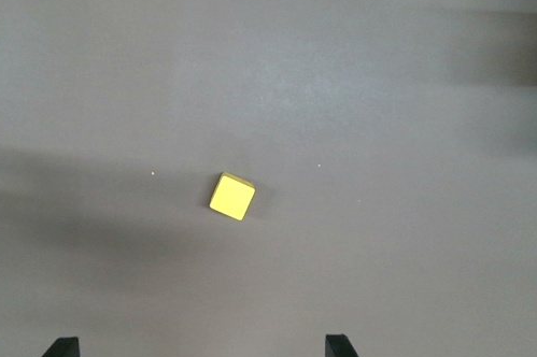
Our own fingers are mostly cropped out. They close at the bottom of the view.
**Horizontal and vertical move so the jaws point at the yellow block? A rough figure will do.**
0.02 m right, 0.01 m up

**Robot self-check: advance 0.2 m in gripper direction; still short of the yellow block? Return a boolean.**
true

